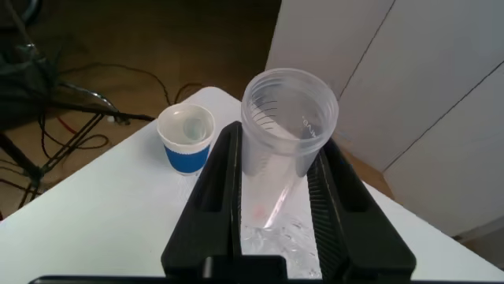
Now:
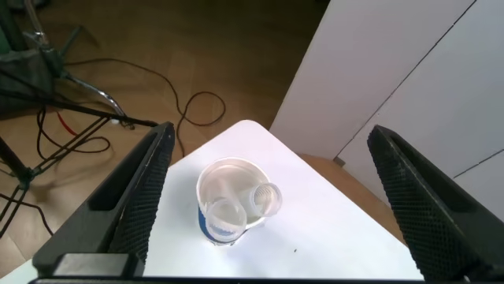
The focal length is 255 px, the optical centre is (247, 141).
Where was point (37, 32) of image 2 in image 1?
[28, 44]
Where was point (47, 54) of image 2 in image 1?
[40, 64]
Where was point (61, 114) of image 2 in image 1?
[61, 118]
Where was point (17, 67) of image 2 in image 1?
[15, 78]
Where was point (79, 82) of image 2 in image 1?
[73, 86]
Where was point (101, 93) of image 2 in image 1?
[95, 94]
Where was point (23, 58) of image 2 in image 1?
[19, 70]
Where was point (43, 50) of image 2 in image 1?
[36, 61]
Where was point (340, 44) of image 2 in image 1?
[303, 20]
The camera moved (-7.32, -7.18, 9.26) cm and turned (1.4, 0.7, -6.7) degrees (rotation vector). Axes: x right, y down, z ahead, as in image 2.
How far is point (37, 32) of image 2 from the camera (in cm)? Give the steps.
Match in image 1: (28, 44)
Lens distortion: small
Corrected for the turn = (28, 44) rotated by (-1.4, -0.7, 6.7) degrees = (37, 25)
Disparity in y = 25 - 32 = -7 px, too small to triangulate
Depth ~ 110.2 cm
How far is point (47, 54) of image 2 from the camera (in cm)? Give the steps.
Match in image 1: (40, 64)
Lens distortion: small
Corrected for the turn = (40, 64) rotated by (-1.4, -0.7, 6.7) degrees = (47, 46)
Disparity in y = 46 - 54 = -8 px, too small to triangulate
Depth ~ 114.0 cm
